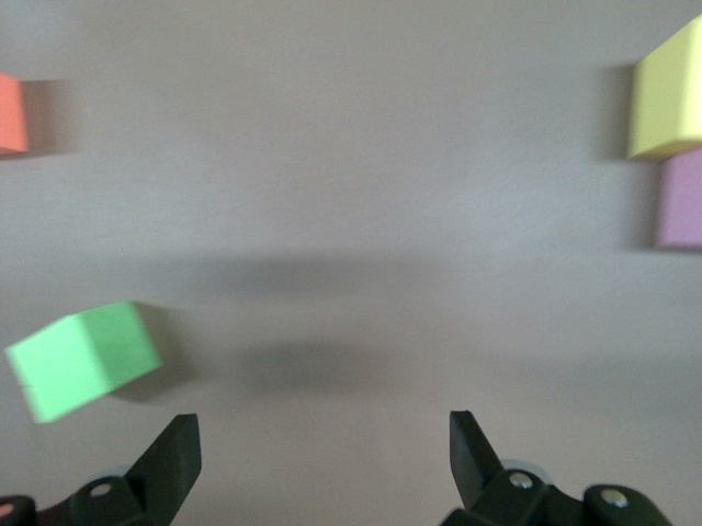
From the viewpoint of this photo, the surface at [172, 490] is 13 cm away.
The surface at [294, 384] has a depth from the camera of 33 cm.
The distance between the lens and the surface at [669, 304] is 29 cm.
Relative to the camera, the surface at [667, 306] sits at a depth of 29 cm.
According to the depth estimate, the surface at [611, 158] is 29 cm from the camera.
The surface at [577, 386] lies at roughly 30 cm from the camera.
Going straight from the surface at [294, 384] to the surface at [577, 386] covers 21 cm.
